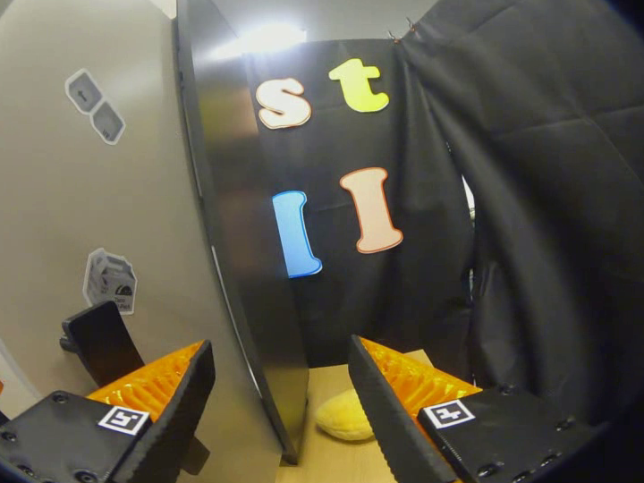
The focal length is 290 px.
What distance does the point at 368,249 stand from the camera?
3.196ft

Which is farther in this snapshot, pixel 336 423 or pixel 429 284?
pixel 429 284

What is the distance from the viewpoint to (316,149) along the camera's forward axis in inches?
37.20

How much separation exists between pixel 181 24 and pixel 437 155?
95.2cm

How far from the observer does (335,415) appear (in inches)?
21.15

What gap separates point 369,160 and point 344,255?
39.0 cm

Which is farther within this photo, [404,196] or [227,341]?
[404,196]

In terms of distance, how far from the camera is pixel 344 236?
3.156 ft

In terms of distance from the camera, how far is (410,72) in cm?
97.6

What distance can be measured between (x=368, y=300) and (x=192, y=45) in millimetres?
952

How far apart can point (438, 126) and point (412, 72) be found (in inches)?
12.50

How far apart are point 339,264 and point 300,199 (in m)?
0.278

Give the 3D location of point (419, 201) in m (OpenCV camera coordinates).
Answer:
(0.358, -0.156, 0.980)

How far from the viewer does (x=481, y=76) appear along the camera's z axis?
0.626 m

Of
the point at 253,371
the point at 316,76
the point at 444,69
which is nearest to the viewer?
the point at 253,371

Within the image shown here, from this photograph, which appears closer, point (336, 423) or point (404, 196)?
point (336, 423)

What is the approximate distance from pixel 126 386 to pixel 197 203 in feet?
0.700

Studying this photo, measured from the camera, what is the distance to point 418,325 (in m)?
1.005

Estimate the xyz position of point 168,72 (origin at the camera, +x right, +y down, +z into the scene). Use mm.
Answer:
(-151, -197, 213)

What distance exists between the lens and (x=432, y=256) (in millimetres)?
979

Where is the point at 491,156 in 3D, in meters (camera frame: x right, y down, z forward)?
(0.535, -0.277, 0.735)

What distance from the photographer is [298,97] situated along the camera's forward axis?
934 millimetres

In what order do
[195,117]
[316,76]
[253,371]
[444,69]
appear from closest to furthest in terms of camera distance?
[195,117] → [253,371] → [444,69] → [316,76]
